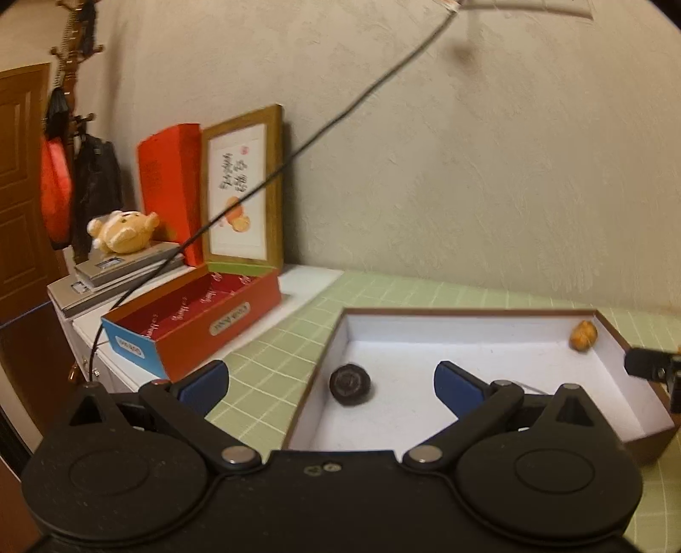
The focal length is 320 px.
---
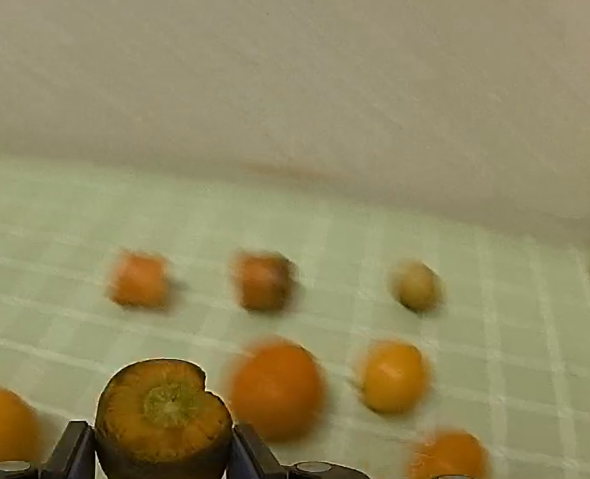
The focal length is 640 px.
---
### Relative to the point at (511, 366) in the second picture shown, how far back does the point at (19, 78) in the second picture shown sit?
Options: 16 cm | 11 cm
16 cm

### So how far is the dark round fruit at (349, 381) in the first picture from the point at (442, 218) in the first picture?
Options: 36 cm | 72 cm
36 cm

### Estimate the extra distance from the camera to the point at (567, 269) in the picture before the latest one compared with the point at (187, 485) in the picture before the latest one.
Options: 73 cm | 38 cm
38 cm

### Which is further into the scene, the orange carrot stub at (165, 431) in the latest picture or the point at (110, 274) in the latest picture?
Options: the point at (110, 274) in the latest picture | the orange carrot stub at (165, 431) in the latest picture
the point at (110, 274) in the latest picture

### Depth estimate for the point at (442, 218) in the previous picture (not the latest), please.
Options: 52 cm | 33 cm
52 cm

